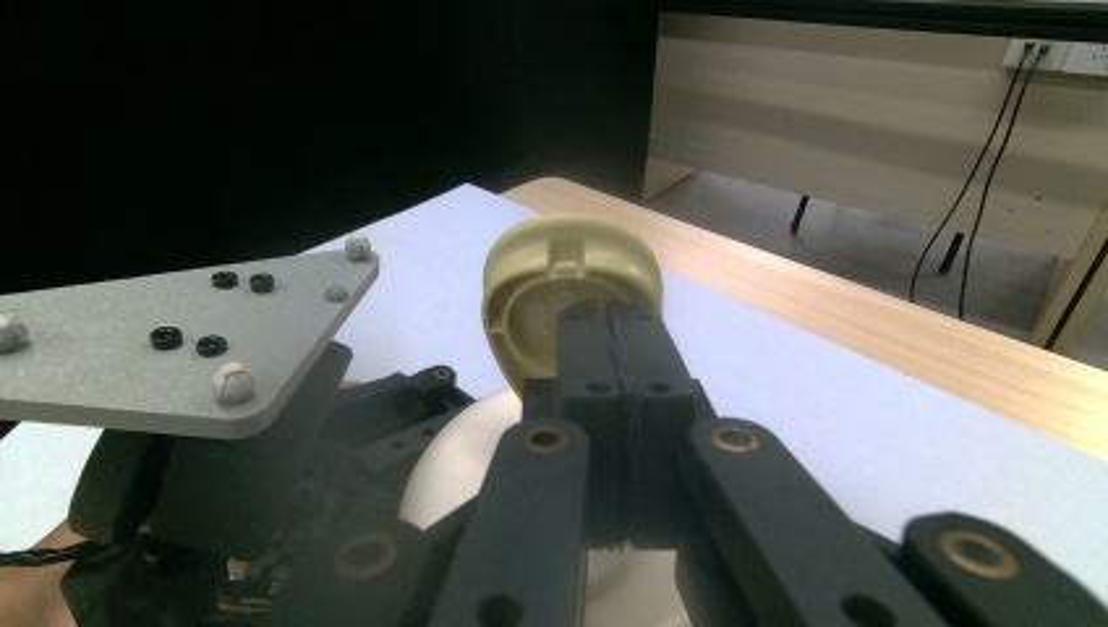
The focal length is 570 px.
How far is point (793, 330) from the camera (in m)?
0.334
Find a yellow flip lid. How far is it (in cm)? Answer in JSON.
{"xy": [570, 296], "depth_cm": 10.6}
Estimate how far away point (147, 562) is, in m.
0.109
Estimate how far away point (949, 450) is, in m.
0.257
